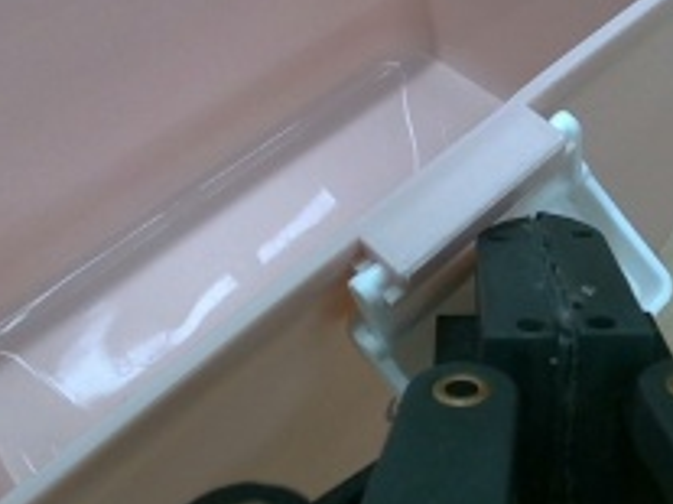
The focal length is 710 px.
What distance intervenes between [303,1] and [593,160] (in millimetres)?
160

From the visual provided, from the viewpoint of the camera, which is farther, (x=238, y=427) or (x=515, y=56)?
(x=515, y=56)

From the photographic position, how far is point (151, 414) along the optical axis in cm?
8.8

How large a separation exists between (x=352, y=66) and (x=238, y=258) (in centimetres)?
9.1

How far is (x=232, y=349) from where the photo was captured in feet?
0.295

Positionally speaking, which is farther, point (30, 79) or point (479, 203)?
point (30, 79)

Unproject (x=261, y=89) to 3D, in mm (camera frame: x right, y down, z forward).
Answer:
(-26, -60, 270)

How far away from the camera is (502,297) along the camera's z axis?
0.252 ft

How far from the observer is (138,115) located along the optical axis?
0.818 feet

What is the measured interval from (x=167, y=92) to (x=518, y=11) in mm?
121

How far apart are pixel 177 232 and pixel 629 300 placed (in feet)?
0.688

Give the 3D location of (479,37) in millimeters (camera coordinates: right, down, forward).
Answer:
(53, -80, 255)

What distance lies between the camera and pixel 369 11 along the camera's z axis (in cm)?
27.3

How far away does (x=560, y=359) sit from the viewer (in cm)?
7.1

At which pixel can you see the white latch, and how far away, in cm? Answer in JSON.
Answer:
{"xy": [473, 216], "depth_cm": 9.2}

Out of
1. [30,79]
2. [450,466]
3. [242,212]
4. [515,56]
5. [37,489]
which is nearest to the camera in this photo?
[450,466]

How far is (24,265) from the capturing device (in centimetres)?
25.8

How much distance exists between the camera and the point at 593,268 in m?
0.080
